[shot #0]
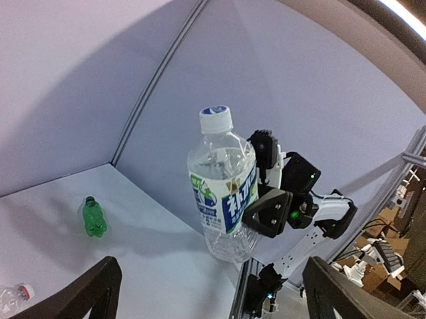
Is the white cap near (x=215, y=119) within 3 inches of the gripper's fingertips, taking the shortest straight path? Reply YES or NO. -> NO.
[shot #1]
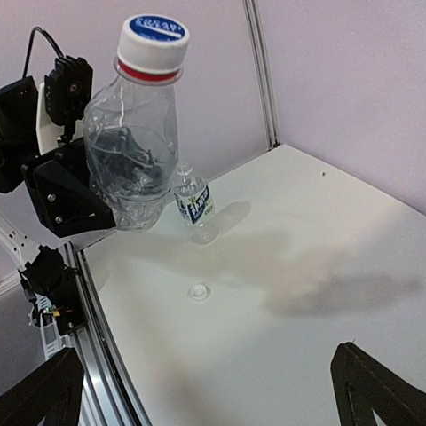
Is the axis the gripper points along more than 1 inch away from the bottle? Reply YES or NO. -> YES.
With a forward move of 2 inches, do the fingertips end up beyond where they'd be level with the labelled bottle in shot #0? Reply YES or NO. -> NO.
